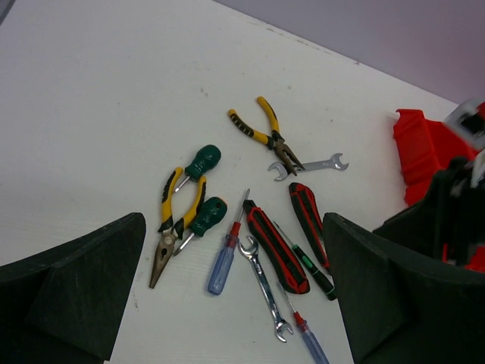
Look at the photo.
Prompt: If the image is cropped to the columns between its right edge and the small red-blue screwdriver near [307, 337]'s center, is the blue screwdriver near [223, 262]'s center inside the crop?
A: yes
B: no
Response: B: no

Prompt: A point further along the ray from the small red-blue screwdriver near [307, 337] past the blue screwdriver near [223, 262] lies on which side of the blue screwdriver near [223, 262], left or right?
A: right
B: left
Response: B: left

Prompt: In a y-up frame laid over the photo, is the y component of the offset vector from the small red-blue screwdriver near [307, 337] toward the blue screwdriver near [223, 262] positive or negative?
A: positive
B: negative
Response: A: positive

